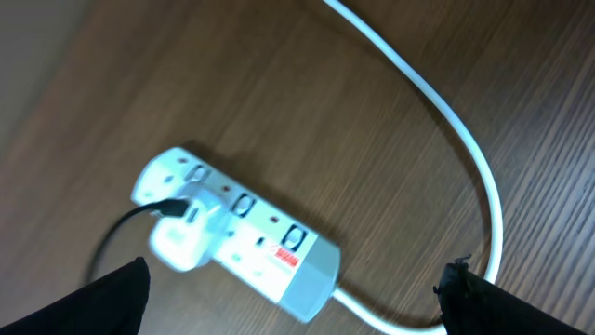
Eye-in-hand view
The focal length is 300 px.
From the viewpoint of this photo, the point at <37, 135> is 14.3 inches away.
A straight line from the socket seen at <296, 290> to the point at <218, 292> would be 3.3 inches long.
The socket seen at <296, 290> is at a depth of 9.7 inches.
